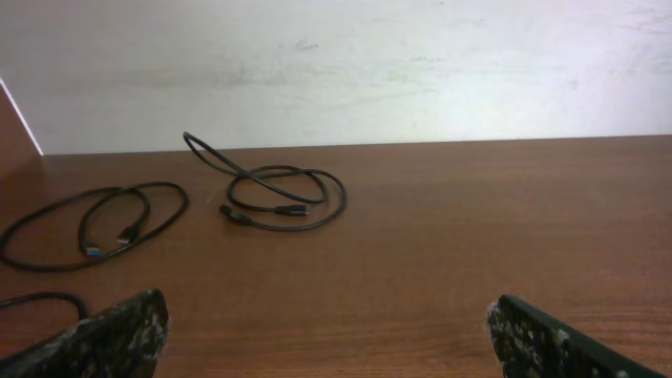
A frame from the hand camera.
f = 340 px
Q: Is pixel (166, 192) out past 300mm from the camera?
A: yes
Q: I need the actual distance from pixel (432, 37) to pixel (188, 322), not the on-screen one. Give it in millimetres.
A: 519mm
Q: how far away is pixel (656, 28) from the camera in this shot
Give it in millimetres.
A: 533mm
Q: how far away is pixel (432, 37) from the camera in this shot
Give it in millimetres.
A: 542mm
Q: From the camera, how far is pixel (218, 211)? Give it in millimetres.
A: 450mm
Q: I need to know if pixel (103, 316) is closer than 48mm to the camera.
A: no
